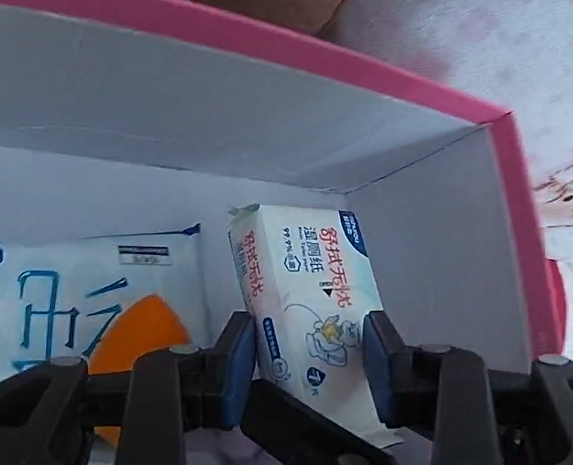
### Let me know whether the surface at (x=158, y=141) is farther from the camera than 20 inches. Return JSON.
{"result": false}

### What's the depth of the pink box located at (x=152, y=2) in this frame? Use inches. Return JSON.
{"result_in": 5.0}

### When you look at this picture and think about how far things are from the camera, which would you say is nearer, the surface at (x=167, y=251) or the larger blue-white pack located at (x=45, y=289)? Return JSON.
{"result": "larger blue-white pack located at (x=45, y=289)"}

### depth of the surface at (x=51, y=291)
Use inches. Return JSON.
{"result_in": 6.8}

